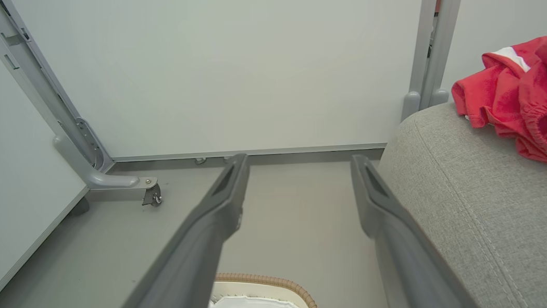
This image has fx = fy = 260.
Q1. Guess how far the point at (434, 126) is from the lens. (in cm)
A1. Around 32.7 cm.

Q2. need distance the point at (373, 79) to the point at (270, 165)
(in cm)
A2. Close to 40.0 cm.

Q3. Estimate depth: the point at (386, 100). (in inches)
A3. That's 24.7 in.

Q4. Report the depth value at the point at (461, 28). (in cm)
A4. 51.2 cm.

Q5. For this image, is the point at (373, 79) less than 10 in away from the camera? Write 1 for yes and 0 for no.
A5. 0

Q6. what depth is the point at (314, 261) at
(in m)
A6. Somewhere near 0.532 m.

